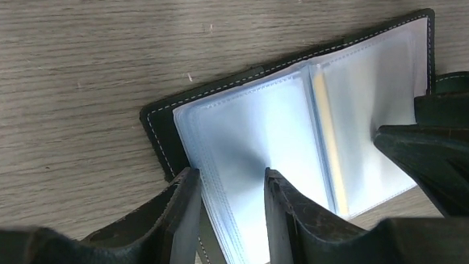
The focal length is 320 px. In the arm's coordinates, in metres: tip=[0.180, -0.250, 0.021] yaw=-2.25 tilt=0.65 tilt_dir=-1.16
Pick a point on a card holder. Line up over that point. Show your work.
Card holder: pixel (156, 116)
Spot straight below the gripper: (230, 175)
Gap right in the image ≈ -0.032 m
Gap up in the image ≈ 0.030 m
Image right, in the arm's axes = (cos(yaw), sin(yaw)) = (cos(-2.25), sin(-2.25)) = (-0.628, -0.778)
Image up, in the arm's axes = (-sin(yaw), cos(yaw)) = (0.778, -0.628)
Move = gap right × image right + gap up × image up = -0.032 × (-0.628, -0.778) + 0.030 × (0.778, -0.628) = (0.043, 0.006) m
Goal = tip + move = (0.180, -0.250) + (0.043, 0.006) = (0.223, -0.244) m
Distance to move = √(0.043² + 0.006²) = 0.043 m
Lined up before moving (within 0.02 m)? 0.043 ≥ 0.02, so no
